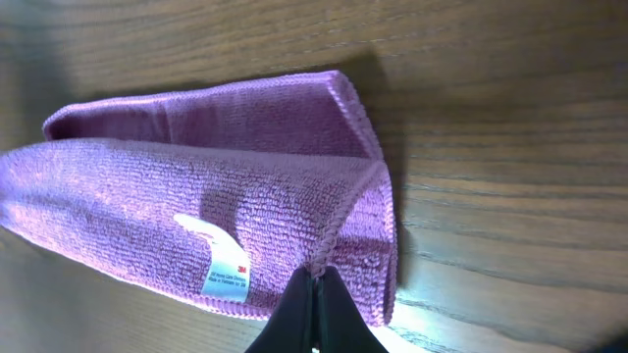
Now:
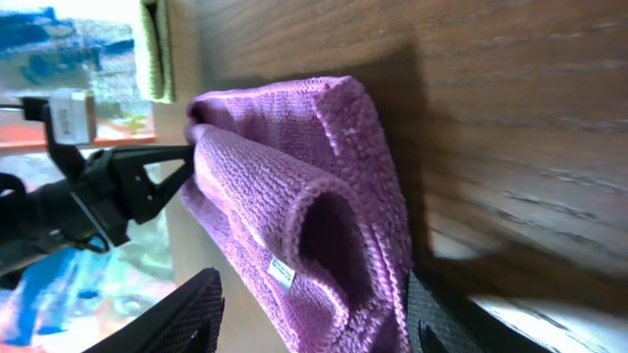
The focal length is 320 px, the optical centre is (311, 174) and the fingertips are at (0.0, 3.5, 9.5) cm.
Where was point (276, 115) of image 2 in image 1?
[239, 108]
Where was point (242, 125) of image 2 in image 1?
[182, 127]
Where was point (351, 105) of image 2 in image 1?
[347, 88]
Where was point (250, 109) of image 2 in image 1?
[194, 109]
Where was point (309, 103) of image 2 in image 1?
[283, 94]
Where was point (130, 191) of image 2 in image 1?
out of view
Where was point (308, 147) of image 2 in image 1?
[280, 130]
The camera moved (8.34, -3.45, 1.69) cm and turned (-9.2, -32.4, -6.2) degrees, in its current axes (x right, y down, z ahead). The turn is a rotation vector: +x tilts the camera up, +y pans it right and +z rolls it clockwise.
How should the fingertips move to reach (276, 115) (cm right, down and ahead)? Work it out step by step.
Match in image 1: (239, 108)
Lens distortion: small
With the camera's turn undone = (239, 108) rotated by (9.2, 32.4, 6.2) degrees = (439, 49)
Disparity in x = 439 - 276 = 163 px
Pixels from centre = 439 - 311 = 128 px
Depth = (focal length × move right - pixels from centre × move ahead) / disparity = (320 × 8.34 - 128 × 1.69) / 163 = (2668.8 - 216.32) / 163 = 2452.48 / 163 = 15.0 cm
Right of the camera = (x - centre x) × depth / focal length = (276 - 311) × 15.0 / 320 = -1.6 cm
Down from the camera = (y - centre y) × depth / focal length = (115 - 174) × 15.0 / 320 = -2.8 cm
Offset = (right, down, depth) - fingertips = (-1.6, -2.8, 15.0) - (0.0, 3.5, 9.5) = (-1.6, -6.3, 5.5) cm
Between the fingers? no
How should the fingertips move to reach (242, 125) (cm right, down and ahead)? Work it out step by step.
Match in image 1: (182, 127)
Lens distortion: small
With the camera's turn undone = (182, 127) rotated by (9.2, 32.4, 6.2) degrees = (377, 72)
Disparity in x = 377 - 242 = 135 px
Pixels from centre = 377 - 311 = 66 px
Depth = (focal length × move right - pixels from centre × move ahead) / disparity = (320 × 8.34 - 66 × 1.69) / 135 = (2668.8 - 111.54) / 135 = 2557.26 / 135 = 18.9 cm
Right of the camera = (x - centre x) × depth / focal length = (242 - 311) × 18.9 / 320 = -4.1 cm
Down from the camera = (y - centre y) × depth / focal length = (125 - 174) × 18.9 / 320 = -2.9 cm
Offset = (right, down, depth) - fingertips = (-4.1, -2.9, 18.9) - (0.0, 3.5, 9.5) = (-4.1, -6.4, 9.4) cm
Between the fingers? no
